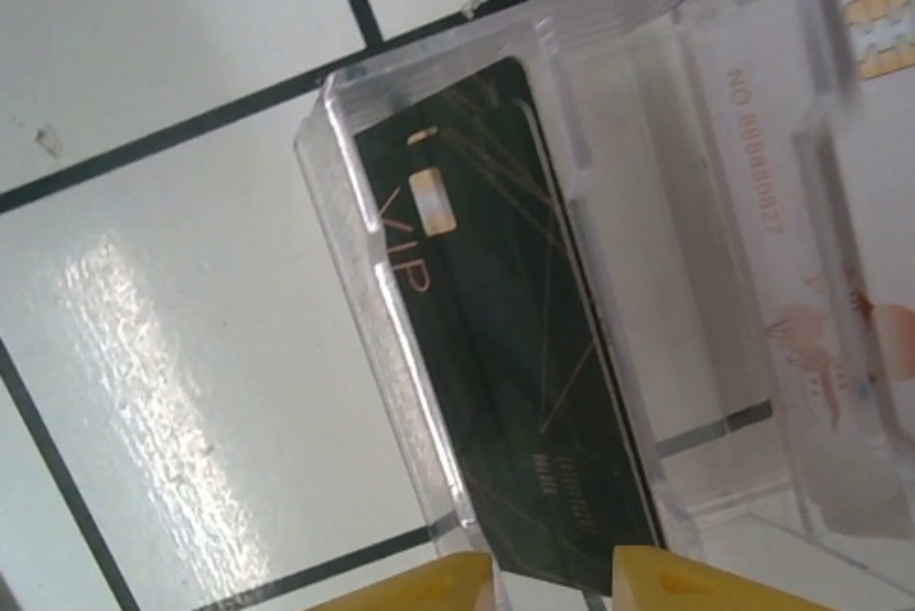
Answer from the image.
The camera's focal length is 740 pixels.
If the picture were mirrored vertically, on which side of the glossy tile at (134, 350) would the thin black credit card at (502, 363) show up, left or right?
right
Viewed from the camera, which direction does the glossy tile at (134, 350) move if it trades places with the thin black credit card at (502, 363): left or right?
right
